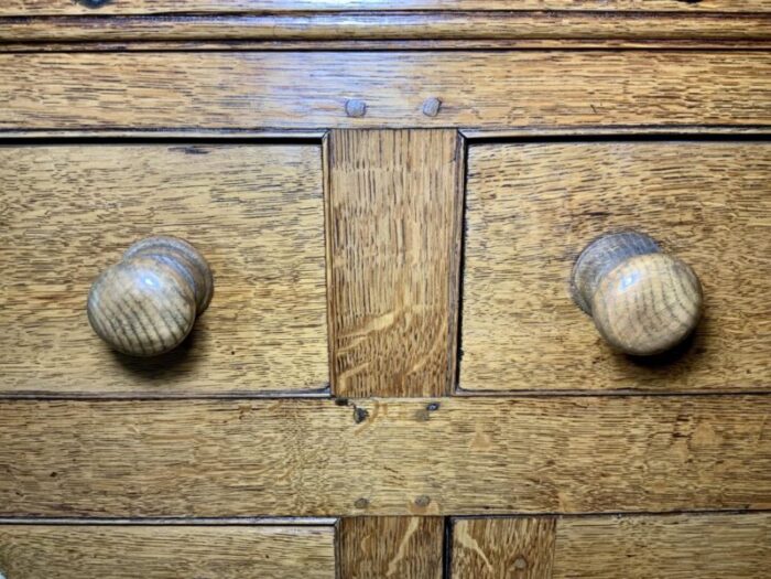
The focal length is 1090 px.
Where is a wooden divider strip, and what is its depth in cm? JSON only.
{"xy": [394, 260], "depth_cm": 47.5}
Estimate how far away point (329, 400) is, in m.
0.497
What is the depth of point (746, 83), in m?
0.457
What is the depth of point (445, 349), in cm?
49.0
